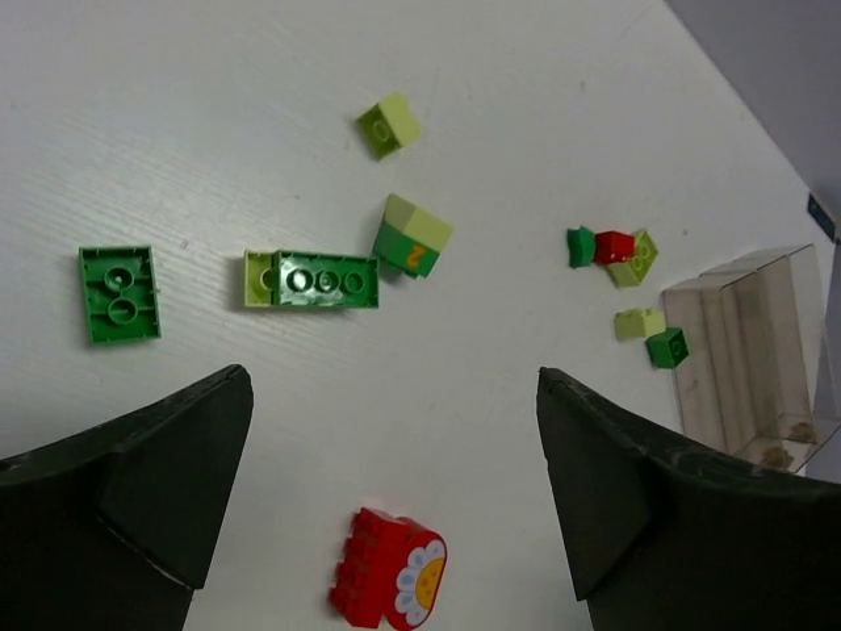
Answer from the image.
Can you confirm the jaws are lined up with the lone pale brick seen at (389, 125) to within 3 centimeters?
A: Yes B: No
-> B
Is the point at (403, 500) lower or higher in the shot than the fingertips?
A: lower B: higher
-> A
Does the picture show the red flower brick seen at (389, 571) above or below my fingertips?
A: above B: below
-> B
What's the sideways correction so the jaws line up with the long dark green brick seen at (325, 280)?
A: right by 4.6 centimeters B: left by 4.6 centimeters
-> B
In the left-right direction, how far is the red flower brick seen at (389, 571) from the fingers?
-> Left by 0.8 centimeters
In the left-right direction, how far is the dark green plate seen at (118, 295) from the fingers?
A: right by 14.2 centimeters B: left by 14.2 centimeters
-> B
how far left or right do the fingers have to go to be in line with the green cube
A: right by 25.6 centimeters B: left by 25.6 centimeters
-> A
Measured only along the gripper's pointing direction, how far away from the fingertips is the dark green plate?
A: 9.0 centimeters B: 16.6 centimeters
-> A
